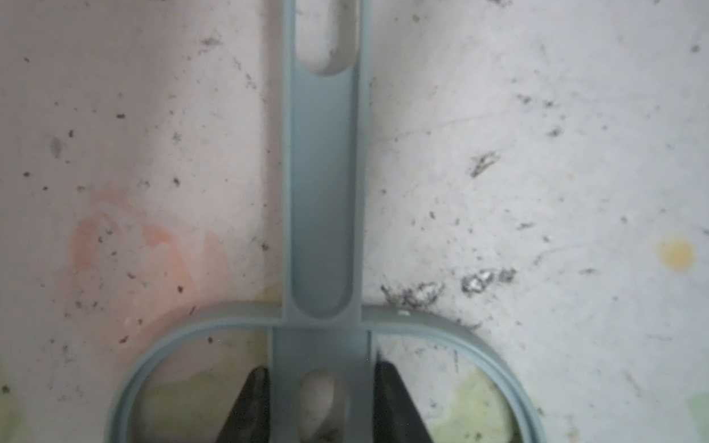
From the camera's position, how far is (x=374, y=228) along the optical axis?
0.094 m

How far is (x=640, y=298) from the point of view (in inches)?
3.90

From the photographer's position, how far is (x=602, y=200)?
9.4cm

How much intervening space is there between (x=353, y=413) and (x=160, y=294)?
5.5cm

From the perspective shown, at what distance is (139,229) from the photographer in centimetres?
9.3

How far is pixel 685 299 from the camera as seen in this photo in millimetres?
99

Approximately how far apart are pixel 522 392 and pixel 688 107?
0.071m

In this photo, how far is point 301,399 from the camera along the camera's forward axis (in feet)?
0.342

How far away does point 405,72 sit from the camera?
86 millimetres

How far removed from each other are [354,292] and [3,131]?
0.311ft

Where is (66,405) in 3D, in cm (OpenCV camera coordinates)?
(-7.8, 4.6, 10.4)

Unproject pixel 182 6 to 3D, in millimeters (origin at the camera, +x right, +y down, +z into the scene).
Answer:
(-40, -47, 82)

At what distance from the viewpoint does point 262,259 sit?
0.096m

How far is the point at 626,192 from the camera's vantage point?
0.093 metres

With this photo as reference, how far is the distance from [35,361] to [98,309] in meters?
0.024

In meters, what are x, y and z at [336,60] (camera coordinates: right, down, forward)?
(-0.004, -0.035, 0.085)

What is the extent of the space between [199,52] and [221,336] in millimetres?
66

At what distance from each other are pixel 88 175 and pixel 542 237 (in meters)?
0.111
